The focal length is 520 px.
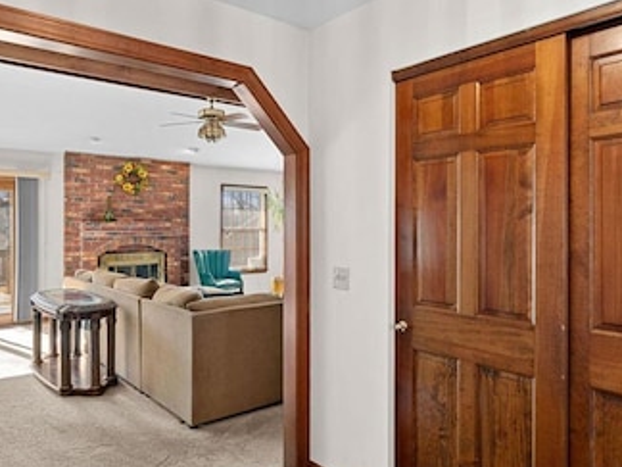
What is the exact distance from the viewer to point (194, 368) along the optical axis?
3558 millimetres

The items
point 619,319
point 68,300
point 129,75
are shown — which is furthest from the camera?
point 68,300

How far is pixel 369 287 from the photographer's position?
8.30 ft

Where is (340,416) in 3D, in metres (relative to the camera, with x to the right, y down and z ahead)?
(0.16, 0.94, 2.71)

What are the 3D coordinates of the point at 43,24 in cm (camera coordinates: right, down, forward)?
(-104, -82, 203)

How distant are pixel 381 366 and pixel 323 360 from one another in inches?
17.0

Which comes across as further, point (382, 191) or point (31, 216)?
point (31, 216)

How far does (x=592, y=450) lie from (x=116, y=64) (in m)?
2.51

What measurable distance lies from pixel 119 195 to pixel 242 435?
5384 millimetres

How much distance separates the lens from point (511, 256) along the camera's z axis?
1980mm

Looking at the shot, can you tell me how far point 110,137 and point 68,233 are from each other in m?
1.88

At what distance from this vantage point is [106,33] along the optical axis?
2188 millimetres

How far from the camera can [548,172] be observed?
184cm

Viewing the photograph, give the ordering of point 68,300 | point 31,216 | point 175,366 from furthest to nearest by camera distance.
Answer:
point 31,216 → point 68,300 → point 175,366

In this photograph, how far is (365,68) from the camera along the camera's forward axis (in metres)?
2.56

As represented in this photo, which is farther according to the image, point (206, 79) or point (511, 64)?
point (206, 79)

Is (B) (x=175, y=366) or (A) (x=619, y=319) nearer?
(A) (x=619, y=319)

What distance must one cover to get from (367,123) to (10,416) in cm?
327

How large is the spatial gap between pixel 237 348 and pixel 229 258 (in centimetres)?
499

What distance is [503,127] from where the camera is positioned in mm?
1990

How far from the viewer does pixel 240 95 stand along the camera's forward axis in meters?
2.73

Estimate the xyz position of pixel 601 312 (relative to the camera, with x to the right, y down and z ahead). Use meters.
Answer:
(0.99, 0.26, 1.75)

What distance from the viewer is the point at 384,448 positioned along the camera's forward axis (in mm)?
2467
